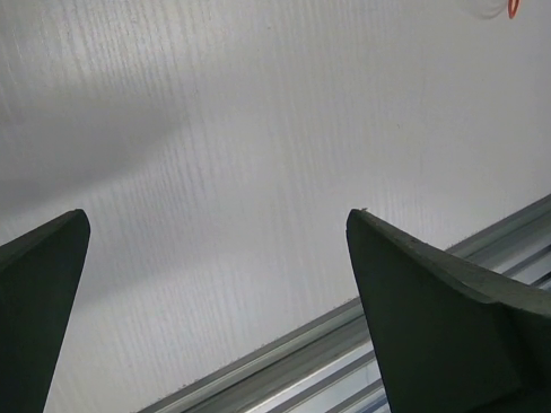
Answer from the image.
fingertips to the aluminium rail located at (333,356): 0.194 m.
